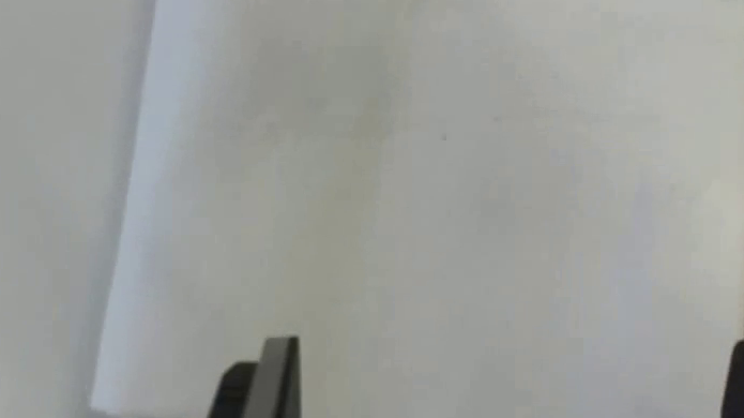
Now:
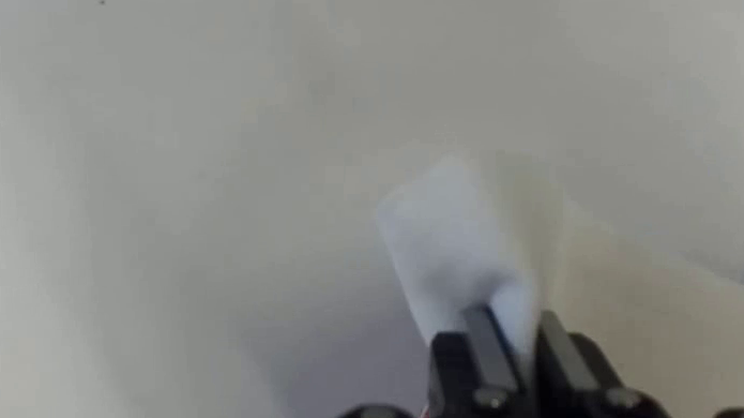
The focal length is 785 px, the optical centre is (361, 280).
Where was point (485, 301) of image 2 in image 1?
moved
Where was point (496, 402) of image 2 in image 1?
on the gripper
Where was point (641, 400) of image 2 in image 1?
on the gripper
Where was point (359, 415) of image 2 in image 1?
on the gripper
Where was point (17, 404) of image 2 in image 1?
out of view
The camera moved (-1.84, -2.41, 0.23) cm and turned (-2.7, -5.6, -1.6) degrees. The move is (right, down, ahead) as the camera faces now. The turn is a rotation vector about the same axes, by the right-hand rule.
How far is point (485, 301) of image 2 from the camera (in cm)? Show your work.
In image 1: it moved, so can't triangulate
Depth by eye ≈ 17.0 cm
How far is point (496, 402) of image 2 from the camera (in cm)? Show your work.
In image 1: it moves with the camera, so can't triangulate
Depth by eye ≈ 12.8 cm
